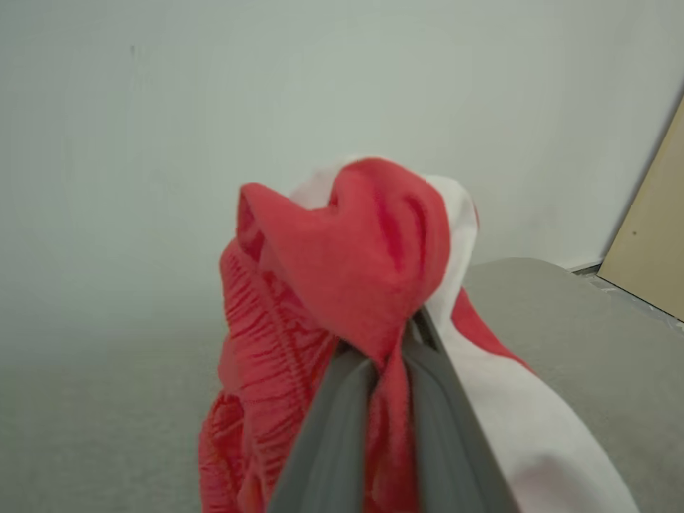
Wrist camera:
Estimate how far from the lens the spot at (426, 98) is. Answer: The spot at (426, 98) sits about 56.9 centimetres away.
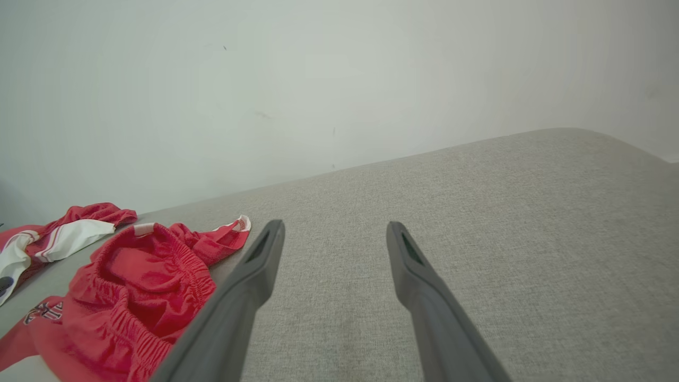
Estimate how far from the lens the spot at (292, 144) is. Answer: The spot at (292, 144) sits about 67.7 centimetres away.
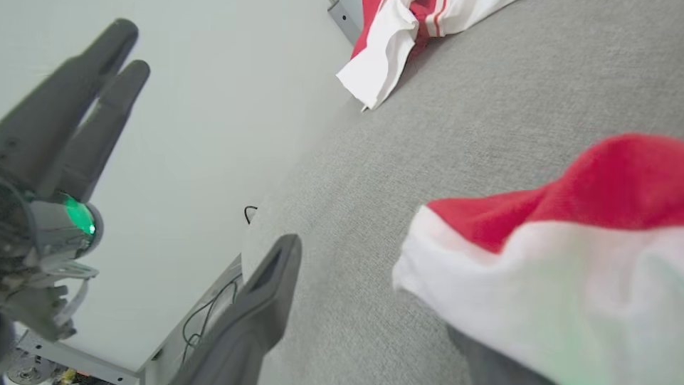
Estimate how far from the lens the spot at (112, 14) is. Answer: The spot at (112, 14) sits about 78.5 centimetres away.
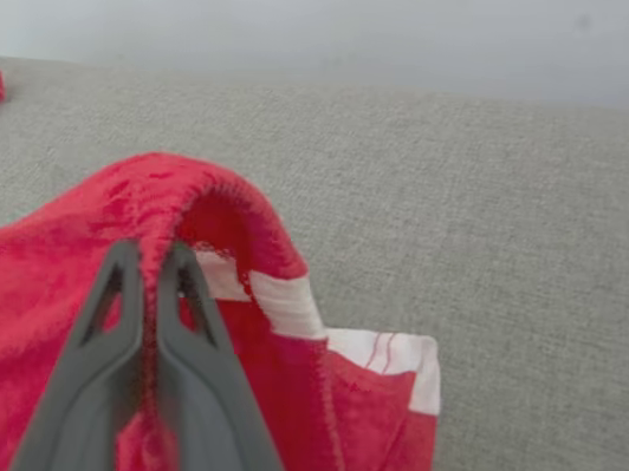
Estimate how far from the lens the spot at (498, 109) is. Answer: The spot at (498, 109) sits about 30.5 centimetres away.
